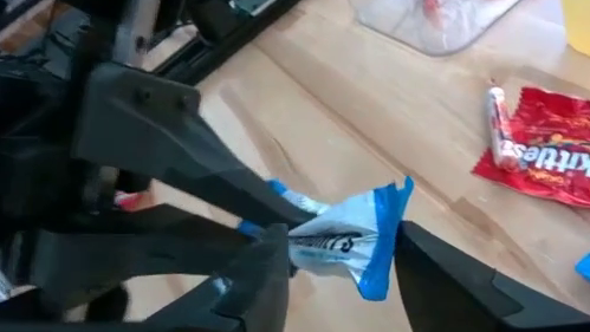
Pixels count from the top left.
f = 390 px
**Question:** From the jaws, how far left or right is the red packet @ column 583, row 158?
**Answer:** right: 14.0 centimetres

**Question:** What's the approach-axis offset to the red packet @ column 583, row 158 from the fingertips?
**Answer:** about 10.8 centimetres

